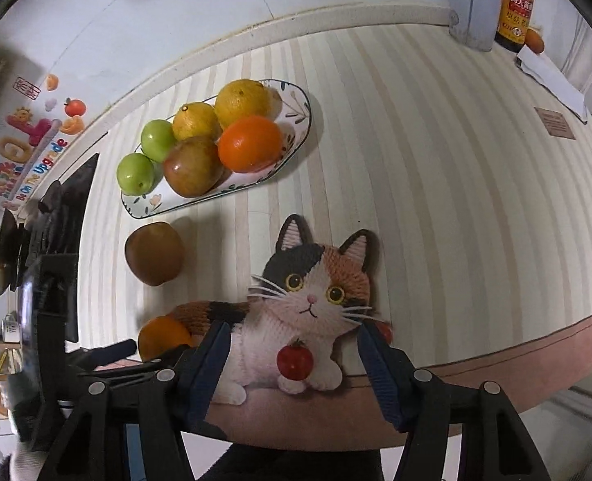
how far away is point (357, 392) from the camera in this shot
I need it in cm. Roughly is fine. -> around 19 cm
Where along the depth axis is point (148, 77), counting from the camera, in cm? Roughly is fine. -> around 35 cm
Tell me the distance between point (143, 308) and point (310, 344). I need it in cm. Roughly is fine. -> around 22 cm
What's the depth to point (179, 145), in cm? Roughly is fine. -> around 22 cm
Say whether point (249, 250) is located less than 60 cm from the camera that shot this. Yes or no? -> yes
